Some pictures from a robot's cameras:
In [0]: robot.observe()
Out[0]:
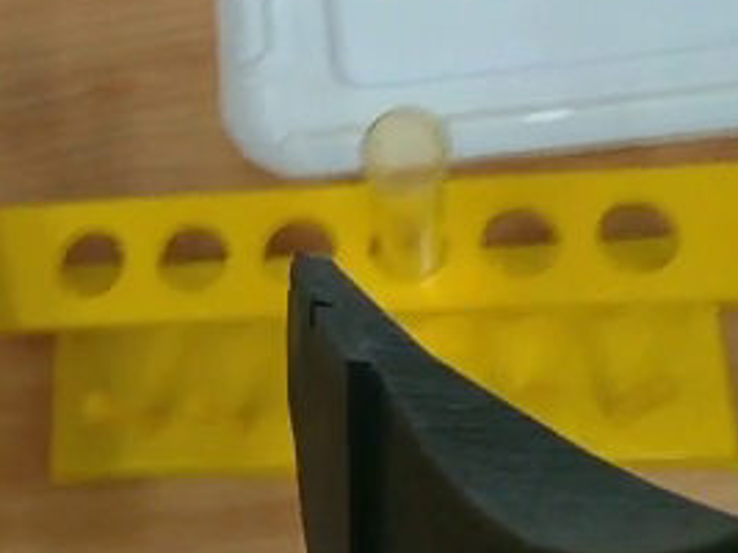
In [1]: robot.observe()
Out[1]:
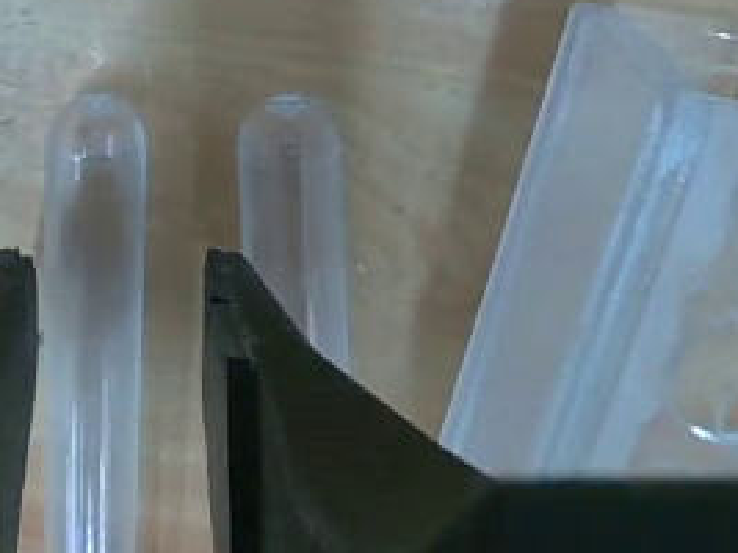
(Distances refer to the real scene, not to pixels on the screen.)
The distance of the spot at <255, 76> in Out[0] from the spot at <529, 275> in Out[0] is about 15.9 cm.
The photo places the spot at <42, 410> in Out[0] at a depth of 43.9 cm.
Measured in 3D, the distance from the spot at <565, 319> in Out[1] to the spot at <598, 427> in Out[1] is 1.7 cm.
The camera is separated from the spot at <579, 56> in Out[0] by 45.5 cm.
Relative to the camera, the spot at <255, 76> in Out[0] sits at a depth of 45.9 cm.
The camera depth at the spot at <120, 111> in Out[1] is 14.5 cm.
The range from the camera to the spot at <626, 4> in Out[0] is 45.9 cm.
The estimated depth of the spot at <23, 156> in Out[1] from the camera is 14.7 cm.
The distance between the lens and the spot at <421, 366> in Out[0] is 10.7 cm.
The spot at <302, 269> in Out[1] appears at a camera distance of 15.6 cm.
